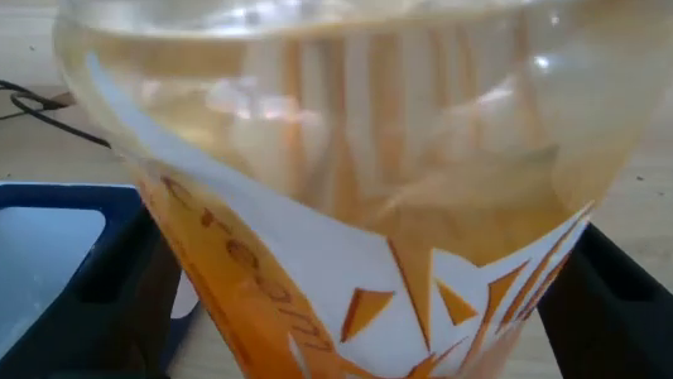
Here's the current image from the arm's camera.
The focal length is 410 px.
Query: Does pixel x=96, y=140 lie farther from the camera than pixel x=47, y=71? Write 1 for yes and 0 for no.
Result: 0
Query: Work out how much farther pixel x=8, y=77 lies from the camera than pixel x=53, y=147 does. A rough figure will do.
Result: 125 mm
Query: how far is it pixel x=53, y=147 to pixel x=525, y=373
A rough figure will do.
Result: 326 mm
